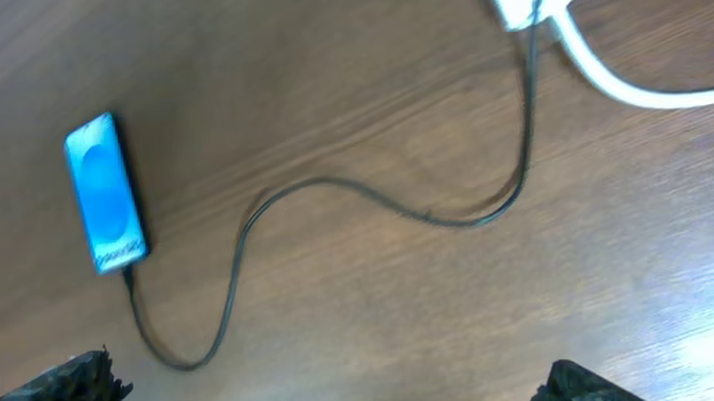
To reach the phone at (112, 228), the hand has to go left.
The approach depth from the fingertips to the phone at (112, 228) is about 0.34 m.
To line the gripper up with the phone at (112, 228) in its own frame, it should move 0.23 m to the left and 0.14 m down.
